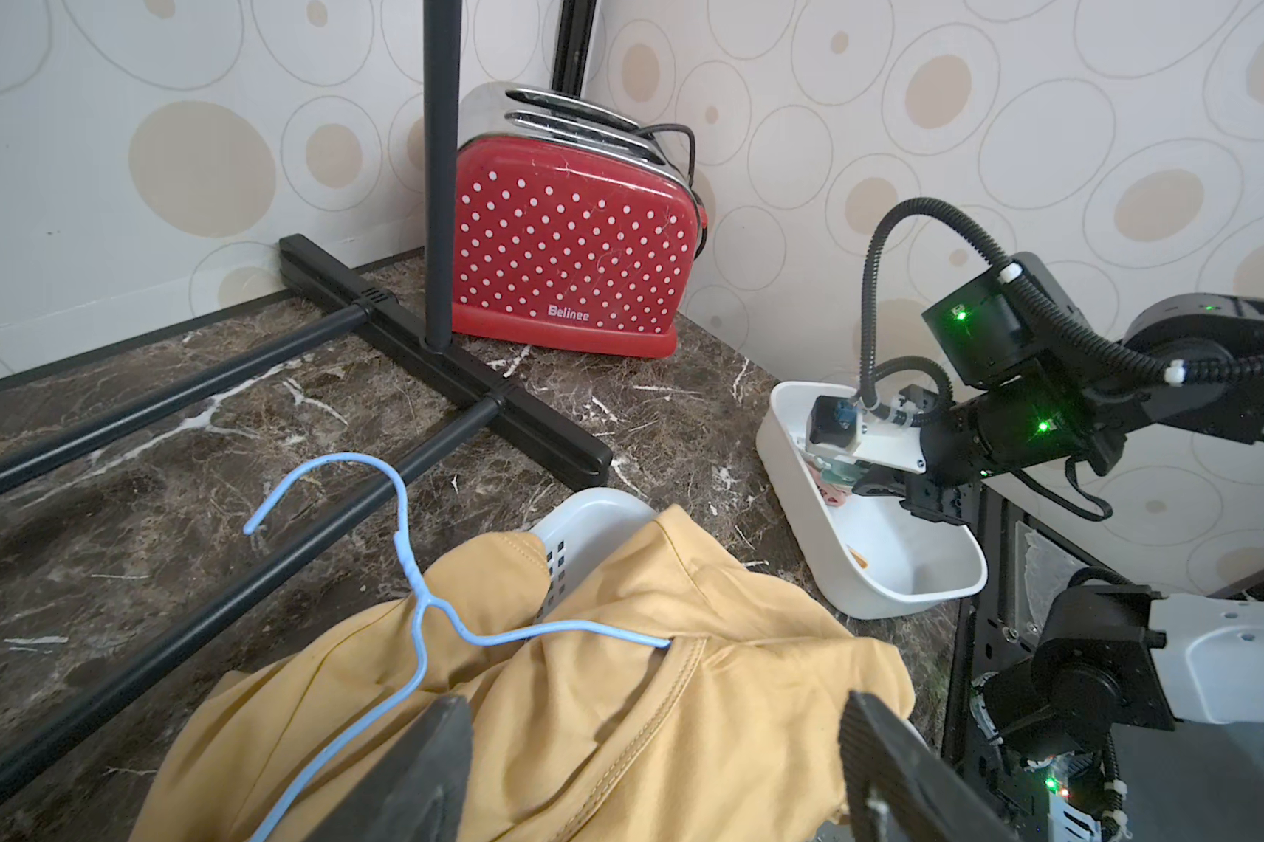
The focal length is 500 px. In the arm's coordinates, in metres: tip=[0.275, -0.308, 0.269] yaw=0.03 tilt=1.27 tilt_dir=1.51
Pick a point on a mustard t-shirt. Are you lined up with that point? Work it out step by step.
Mustard t-shirt: at (641, 689)
Going straight down, the gripper lands at: (565, 829)
Gap right in the picture ≈ 0.028 m
Gap up in the picture ≈ 0.048 m
Picture right, in the arm's axes = (cos(yaw), sin(yaw)) = (cos(0.03), sin(0.03)) = (1.000, 0.030)
Picture up, in the arm's axes = (-sin(yaw), cos(yaw)) = (-0.030, 1.000)
Move = gap right · picture right + gap up · picture up = 0.028 · (1.000, 0.030) + 0.048 · (-0.030, 1.000) = (0.027, 0.049) m
New position = tip + move = (0.275, -0.308) + (0.027, 0.049) = (0.302, -0.259) m
Distance to move = √(0.027² + 0.049²) = 0.056 m
Lined up (within 0.02 m)? 0.056 ≥ 0.02, so no
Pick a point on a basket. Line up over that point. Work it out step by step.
Basket: at (596, 514)
Going straight down, the gripper lands at: (565, 829)
Gap right in the picture ≈ 0.009 m
Gap up in the picture ≈ 0.165 m
Picture right, in the arm's axes = (cos(yaw), sin(yaw)) = (cos(0.03), sin(0.03)) = (1.000, 0.030)
Picture up, in the arm's axes = (-sin(yaw), cos(yaw)) = (-0.030, 1.000)
Move = gap right · picture right + gap up · picture up = 0.009 · (1.000, 0.030) + 0.165 · (-0.030, 1.000) = (0.004, 0.165) m
New position = tip + move = (0.275, -0.308) + (0.004, 0.165) = (0.279, -0.143) m
Distance to move = √(0.004² + 0.165²) = 0.165 m
Lined up before the move (within 0.02 m)? 0.165 ≥ 0.02, so no
